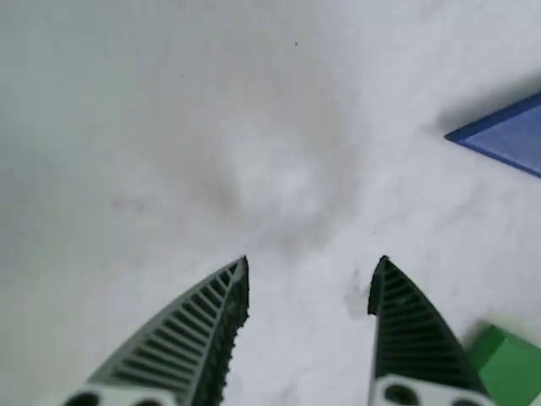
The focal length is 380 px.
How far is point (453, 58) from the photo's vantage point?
12.2 centimetres

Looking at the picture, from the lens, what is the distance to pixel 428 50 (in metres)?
0.121

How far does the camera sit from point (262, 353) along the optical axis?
0.508 ft

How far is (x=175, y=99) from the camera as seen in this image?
12.3 centimetres

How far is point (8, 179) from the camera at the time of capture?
129 mm

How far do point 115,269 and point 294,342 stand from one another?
7.5cm

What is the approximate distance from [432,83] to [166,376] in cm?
11.4

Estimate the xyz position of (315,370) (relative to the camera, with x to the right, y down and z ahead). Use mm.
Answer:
(19, 69, 159)

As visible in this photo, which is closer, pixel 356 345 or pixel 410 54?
pixel 410 54

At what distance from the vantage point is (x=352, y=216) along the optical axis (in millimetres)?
138

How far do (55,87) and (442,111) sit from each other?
125 millimetres

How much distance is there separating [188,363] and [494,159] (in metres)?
0.115

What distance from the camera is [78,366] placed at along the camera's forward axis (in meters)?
0.153

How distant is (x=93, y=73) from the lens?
119 millimetres

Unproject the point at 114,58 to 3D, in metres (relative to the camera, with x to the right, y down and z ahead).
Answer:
(-0.048, -0.045, 0.118)

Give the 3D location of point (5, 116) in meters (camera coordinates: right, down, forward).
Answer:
(-0.085, -0.028, 0.122)

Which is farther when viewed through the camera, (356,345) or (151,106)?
(356,345)

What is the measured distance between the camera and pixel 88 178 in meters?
0.130

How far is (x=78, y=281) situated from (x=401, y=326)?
114 mm
